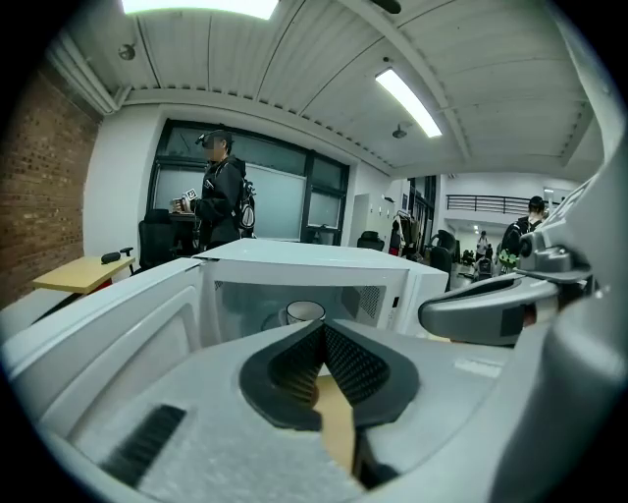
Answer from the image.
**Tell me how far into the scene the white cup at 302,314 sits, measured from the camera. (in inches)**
approximately 11.1 inches

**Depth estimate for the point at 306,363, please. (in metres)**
approximately 0.078 metres

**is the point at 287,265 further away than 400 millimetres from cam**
no

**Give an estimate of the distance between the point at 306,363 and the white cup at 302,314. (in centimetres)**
approximately 21.3 centimetres

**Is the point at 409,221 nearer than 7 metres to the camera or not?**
yes

